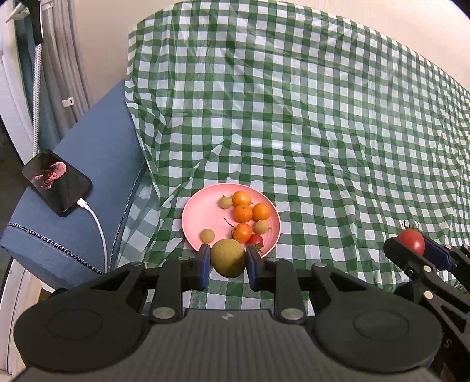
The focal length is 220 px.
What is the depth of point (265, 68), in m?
0.589
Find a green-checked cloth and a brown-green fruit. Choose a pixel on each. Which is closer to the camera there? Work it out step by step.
Green-checked cloth: at (308, 117), depth ≈ 62.0 cm
Brown-green fruit: at (228, 258), depth ≈ 12.4 cm
Compare the depths: 12.4 < 62.0
Closer: brown-green fruit
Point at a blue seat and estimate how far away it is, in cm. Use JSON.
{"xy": [97, 164], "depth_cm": 33.6}
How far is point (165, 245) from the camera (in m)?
0.394
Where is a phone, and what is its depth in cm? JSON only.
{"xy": [56, 185], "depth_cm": 26.4}
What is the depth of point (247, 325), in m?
0.054
